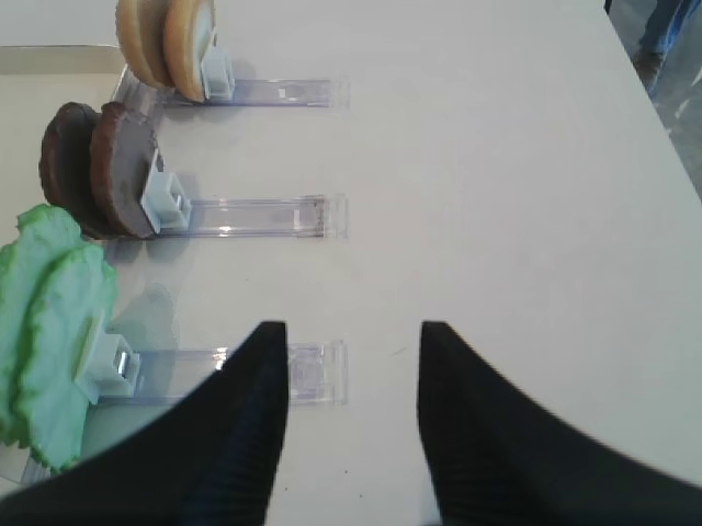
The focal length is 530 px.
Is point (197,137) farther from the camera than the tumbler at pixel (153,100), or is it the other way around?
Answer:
tumbler not found
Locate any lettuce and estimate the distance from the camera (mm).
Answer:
(49,330), 224 mm
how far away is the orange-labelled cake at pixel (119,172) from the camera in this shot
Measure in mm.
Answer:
not found
